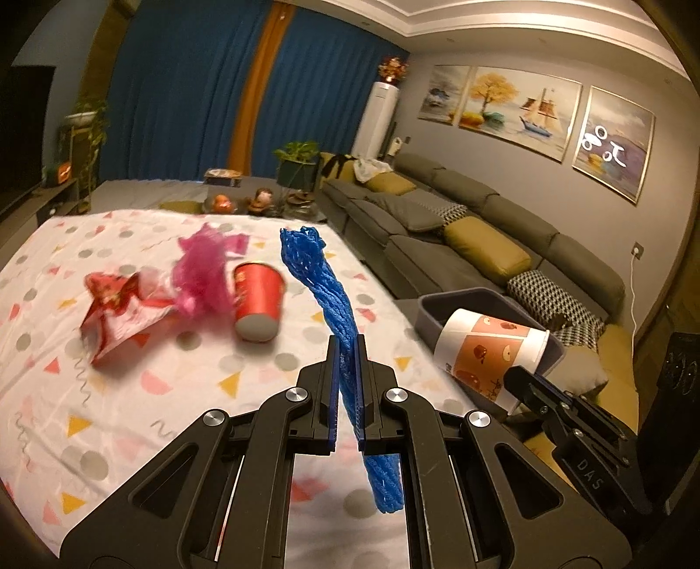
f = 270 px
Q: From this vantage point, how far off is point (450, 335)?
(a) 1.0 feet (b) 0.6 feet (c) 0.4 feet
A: b
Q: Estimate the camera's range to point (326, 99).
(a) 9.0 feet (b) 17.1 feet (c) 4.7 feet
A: a
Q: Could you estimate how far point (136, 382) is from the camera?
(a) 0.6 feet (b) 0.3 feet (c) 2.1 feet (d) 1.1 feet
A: a
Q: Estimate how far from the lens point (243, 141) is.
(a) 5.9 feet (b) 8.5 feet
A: b
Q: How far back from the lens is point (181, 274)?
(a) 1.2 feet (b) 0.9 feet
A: b
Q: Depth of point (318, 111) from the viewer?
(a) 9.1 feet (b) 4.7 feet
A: a
